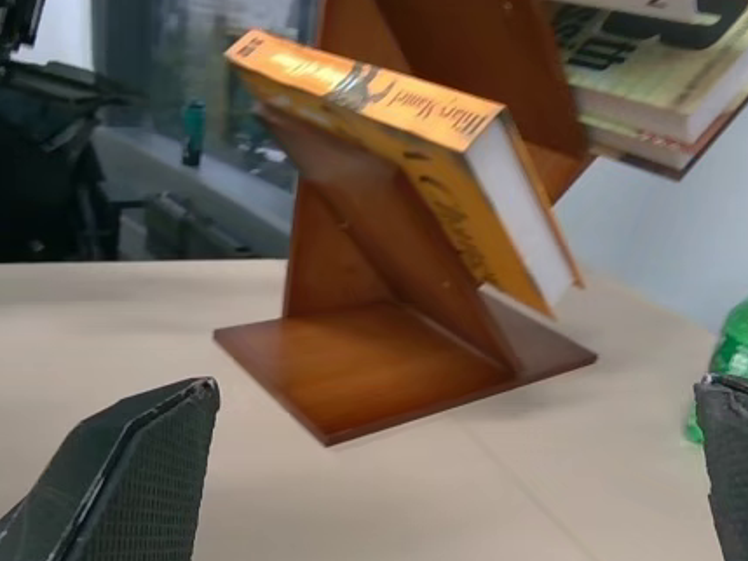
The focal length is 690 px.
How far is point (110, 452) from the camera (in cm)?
7.3
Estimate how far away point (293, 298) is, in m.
0.586
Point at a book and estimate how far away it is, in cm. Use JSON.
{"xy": [454, 141], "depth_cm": 33.0}
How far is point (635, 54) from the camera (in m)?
0.441
